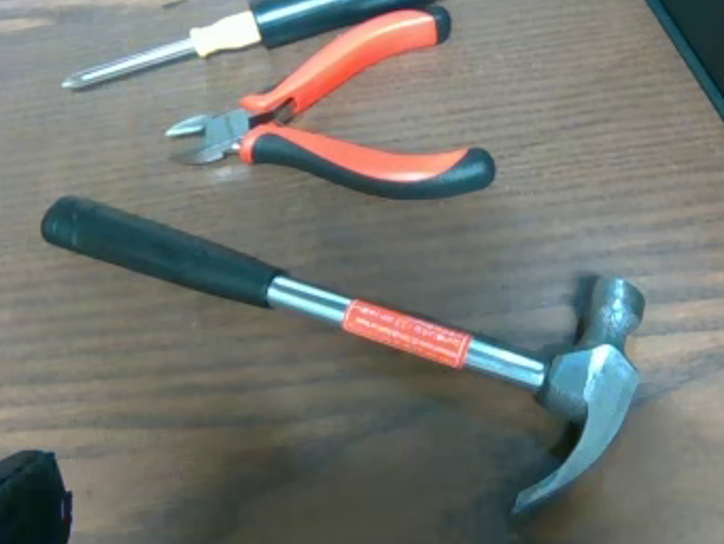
Scanning the image like a line of Arabic text, which would you come to first, the hammer at (580, 381) or the red-handled pliers at (387, 175)? Return JSON. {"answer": "the hammer"}
If every pixel's x is replaced by image width minus x, does the hammer at (580, 381) then sit to the left or right of the red-handled pliers at (387, 175)? Return JSON. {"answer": "left"}
